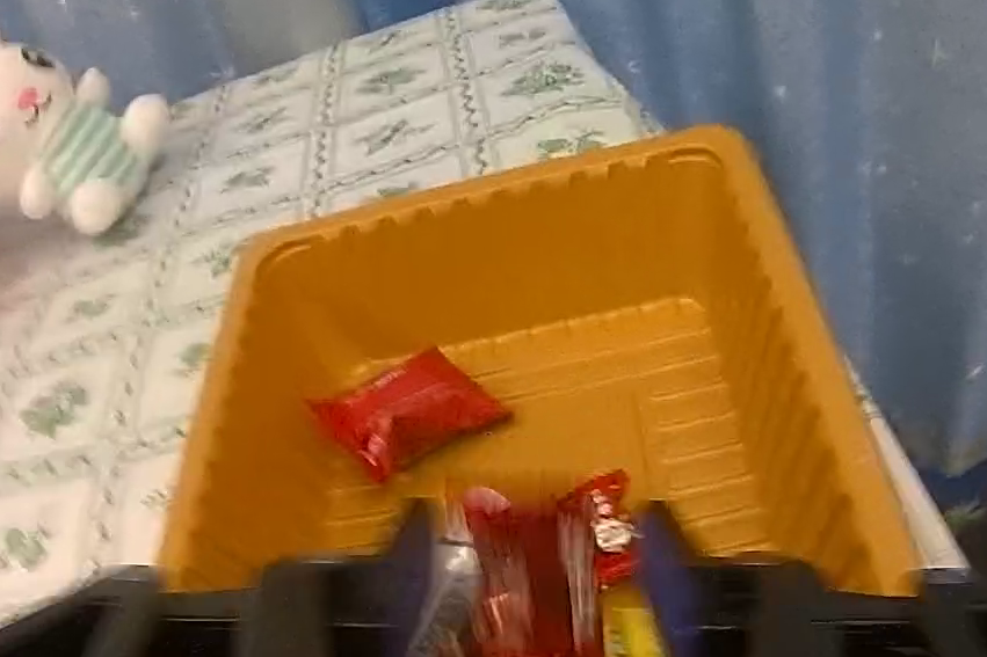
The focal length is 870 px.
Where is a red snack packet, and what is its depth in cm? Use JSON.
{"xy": [419, 402], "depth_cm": 32.1}
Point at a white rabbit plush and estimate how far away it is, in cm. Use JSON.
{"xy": [31, 136], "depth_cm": 49.8}
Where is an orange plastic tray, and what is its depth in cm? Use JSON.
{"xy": [631, 298], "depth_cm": 36.6}
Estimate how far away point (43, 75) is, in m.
0.509
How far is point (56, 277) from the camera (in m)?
0.518
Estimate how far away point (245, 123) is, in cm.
61.5
